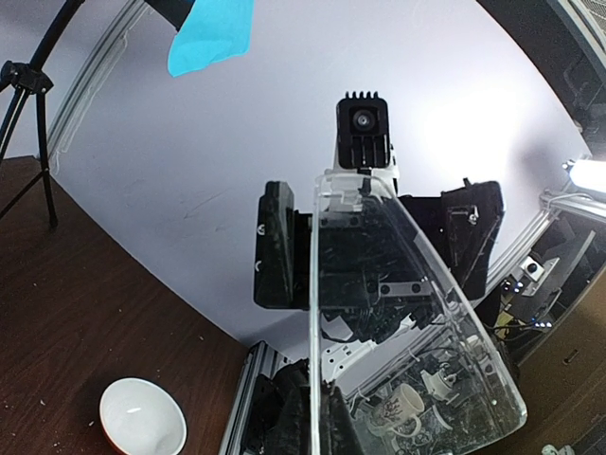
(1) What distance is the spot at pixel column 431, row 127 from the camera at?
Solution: roughly 605 millimeters
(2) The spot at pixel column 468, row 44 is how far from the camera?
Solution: roughly 550 millimeters
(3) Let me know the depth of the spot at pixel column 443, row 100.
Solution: roughly 589 millimeters
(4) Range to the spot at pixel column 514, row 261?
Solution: roughly 650 millimeters
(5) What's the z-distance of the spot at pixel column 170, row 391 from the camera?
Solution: roughly 433 millimeters
